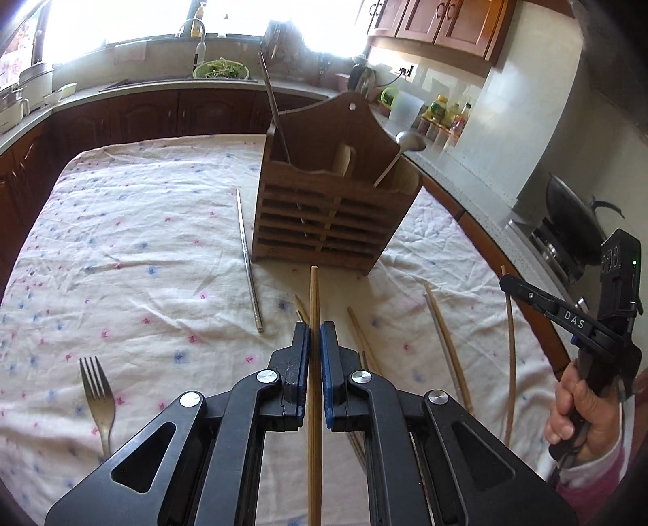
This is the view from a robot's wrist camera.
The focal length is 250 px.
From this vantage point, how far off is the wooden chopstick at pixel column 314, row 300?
Around 5.3 inches

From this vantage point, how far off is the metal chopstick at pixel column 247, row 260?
Around 10.2 inches

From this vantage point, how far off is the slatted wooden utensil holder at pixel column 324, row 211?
Around 9.0 inches

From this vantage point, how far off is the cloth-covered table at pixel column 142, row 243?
Around 9.4 inches

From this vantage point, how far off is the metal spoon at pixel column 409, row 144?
Around 9.4 inches

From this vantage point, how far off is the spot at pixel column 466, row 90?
Around 32.9 inches

